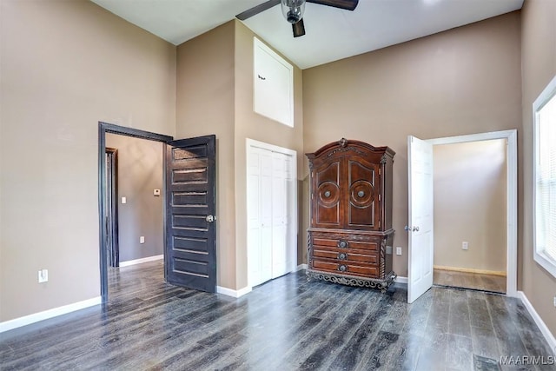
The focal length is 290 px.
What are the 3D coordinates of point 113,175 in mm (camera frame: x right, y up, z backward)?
(-2956, 172, -5281)

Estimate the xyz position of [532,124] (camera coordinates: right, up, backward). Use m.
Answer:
(2.72, 0.65, -3.15)

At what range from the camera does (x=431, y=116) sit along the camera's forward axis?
4.18m

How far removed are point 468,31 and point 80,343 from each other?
5.67 meters

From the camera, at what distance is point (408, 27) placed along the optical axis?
13.1 ft

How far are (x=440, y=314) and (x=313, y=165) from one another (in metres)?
2.45

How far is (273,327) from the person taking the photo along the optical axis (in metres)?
2.90

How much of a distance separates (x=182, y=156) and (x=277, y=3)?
2323 mm

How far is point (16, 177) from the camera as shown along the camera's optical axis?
9.41ft

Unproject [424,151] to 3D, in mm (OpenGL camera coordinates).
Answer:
(1980, 458, -3979)

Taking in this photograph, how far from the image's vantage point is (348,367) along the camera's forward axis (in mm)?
2219

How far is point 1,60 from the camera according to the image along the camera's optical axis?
2791 millimetres

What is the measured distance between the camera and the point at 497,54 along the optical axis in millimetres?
3785

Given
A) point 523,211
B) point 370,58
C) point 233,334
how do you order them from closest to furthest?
point 233,334 → point 523,211 → point 370,58

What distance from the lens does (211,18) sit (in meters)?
3.80

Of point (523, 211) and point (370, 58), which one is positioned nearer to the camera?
point (523, 211)

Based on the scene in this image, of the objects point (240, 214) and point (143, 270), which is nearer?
point (240, 214)

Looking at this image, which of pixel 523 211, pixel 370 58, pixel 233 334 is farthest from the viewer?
pixel 370 58

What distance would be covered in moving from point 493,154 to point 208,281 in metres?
4.80

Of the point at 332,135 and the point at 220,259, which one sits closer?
the point at 220,259

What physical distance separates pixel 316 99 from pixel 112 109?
318 cm

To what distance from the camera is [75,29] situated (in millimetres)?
3322

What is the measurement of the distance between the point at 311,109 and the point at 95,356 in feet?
14.6
